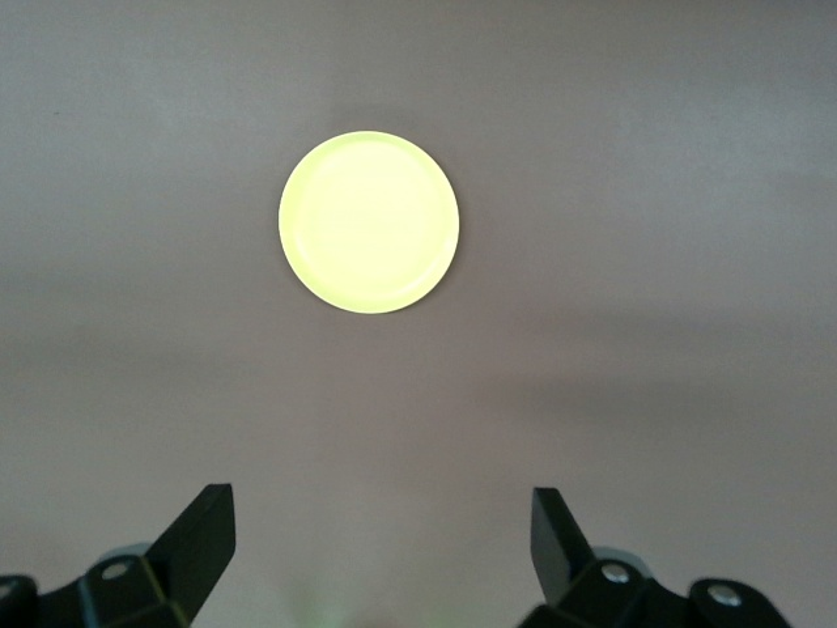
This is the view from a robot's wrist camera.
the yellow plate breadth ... 19 cm
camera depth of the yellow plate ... 53 cm
